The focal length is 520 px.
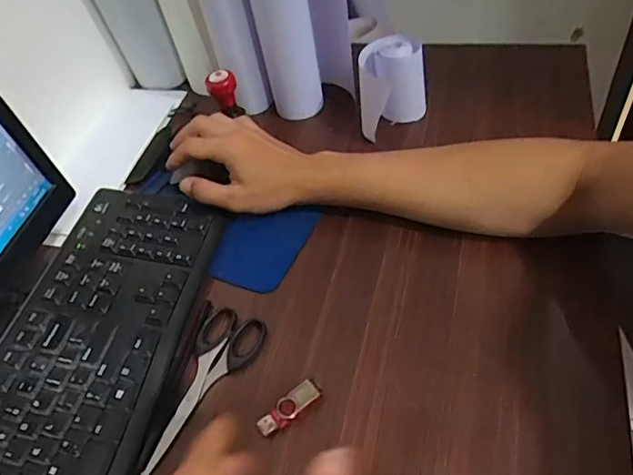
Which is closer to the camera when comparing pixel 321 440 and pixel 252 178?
pixel 321 440

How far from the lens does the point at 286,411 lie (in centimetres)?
39.4

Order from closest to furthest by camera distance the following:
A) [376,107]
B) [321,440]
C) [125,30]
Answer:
[321,440] < [376,107] < [125,30]

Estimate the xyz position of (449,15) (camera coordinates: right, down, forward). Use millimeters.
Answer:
(259, -432, 1001)

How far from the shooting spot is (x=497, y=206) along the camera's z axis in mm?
458

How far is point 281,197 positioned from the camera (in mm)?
511

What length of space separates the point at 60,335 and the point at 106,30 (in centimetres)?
41.7

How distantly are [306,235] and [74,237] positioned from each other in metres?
0.230

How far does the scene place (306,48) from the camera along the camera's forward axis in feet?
1.960

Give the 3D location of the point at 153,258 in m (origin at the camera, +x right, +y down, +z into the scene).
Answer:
(-0.157, 0.021, 0.495)

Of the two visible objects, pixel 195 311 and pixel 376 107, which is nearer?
pixel 195 311

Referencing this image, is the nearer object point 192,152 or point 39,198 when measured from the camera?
point 39,198

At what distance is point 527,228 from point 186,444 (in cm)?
34.1

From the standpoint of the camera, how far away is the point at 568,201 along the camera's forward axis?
0.436 meters

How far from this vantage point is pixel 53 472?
374mm

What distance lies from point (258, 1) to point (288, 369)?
38.1 centimetres

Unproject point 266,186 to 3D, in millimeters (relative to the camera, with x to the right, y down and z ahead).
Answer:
(-49, -49, 505)

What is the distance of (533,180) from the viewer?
440 millimetres

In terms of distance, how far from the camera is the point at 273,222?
20.72 inches

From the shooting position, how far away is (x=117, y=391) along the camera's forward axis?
40.9cm

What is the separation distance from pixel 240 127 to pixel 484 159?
0.243 meters

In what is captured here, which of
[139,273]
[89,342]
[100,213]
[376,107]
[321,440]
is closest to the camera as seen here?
[321,440]

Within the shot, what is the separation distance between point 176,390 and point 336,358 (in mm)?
132
